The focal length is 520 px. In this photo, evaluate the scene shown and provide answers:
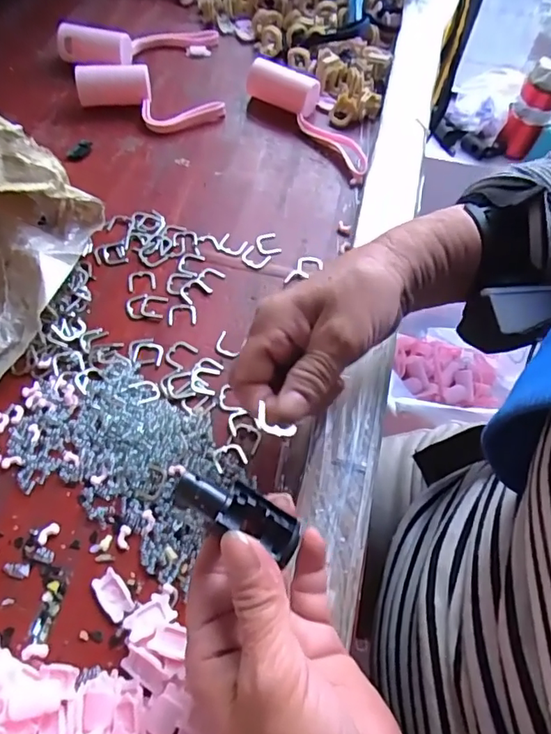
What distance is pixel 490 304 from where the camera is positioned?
0.918 feet

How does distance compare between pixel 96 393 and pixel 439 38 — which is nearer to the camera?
pixel 96 393

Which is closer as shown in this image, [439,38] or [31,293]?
[31,293]

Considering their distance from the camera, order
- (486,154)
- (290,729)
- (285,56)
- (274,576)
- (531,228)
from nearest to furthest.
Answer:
(290,729) → (274,576) → (531,228) → (285,56) → (486,154)

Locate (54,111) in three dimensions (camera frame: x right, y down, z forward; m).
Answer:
(-0.198, -0.229, 0.462)

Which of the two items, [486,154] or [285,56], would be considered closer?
[285,56]

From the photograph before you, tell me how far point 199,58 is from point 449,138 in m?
0.84

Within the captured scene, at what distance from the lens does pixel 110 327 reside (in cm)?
35.6

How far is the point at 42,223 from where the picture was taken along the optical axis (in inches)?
14.73

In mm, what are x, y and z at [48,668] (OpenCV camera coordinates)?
(-109, 145, 253)

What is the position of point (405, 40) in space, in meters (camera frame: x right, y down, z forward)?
(0.142, -0.357, 0.567)

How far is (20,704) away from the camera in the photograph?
23.6cm

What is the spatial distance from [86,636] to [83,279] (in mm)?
228

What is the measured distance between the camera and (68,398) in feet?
1.07

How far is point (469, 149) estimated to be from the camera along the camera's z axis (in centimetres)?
116.4

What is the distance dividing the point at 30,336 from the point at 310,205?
0.771ft

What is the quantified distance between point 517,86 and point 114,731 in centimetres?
129.3

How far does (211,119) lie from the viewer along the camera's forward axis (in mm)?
465

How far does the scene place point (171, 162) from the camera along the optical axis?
1.446ft

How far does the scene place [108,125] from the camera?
0.46 metres

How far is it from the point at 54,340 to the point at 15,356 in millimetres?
26

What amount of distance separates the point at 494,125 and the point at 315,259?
0.99 m

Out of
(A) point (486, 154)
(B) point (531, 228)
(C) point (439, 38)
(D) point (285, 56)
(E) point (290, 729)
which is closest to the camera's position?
(E) point (290, 729)
